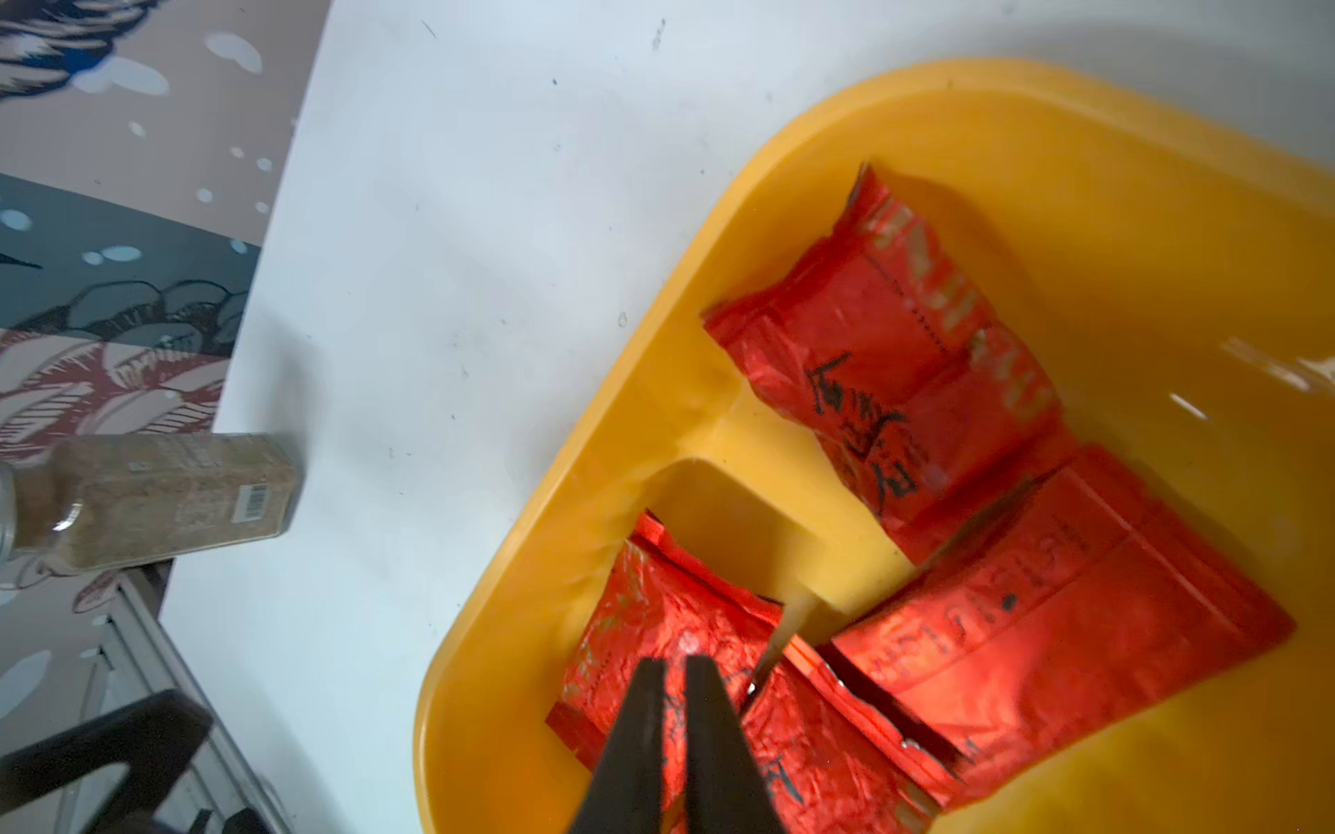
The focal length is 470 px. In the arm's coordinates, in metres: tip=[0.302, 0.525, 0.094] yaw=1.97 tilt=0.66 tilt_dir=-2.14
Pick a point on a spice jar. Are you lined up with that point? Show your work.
Spice jar: at (127, 499)
Going straight down, the gripper lands at: (743, 598)
Error right in the picture ≈ -0.275 m
Error up in the picture ≈ 0.019 m
Picture right, in the arm's axes = (cos(yaw), sin(yaw)) = (cos(1.97), sin(1.97)) = (-0.389, 0.921)
Picture up, in the arm's axes = (-sin(yaw), cos(yaw)) = (-0.921, -0.389)
Move = error right × picture right + error up × picture up = -0.275 × (-0.389, 0.921) + 0.019 × (-0.921, -0.389) = (0.089, -0.261) m
New position = tip + move = (0.302, 0.525) + (0.089, -0.261) = (0.391, 0.264) m
Distance to move = √(0.089² + (-0.261)²) = 0.276 m
Lined up (within 0.02 m)? 0.276 ≥ 0.02, so no
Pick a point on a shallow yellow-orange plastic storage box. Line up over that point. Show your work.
Shallow yellow-orange plastic storage box: at (1142, 238)
Going straight down, the gripper lands at: (743, 598)
Error right in the picture ≈ 0.090 m
Error up in the picture ≈ 0.085 m
Picture right, in the arm's axes = (cos(yaw), sin(yaw)) = (cos(1.97), sin(1.97)) = (-0.389, 0.921)
Picture up, in the arm's axes = (-sin(yaw), cos(yaw)) = (-0.921, -0.389)
Move = error right × picture right + error up × picture up = 0.090 × (-0.389, 0.921) + 0.085 × (-0.921, -0.389) = (-0.113, 0.050) m
New position = tip + move = (0.302, 0.525) + (-0.113, 0.050) = (0.189, 0.575) m
Distance to move = √((-0.113)² + 0.050²) = 0.124 m
Lined up before the move (within 0.02 m)? 0.124 ≥ 0.02, so no
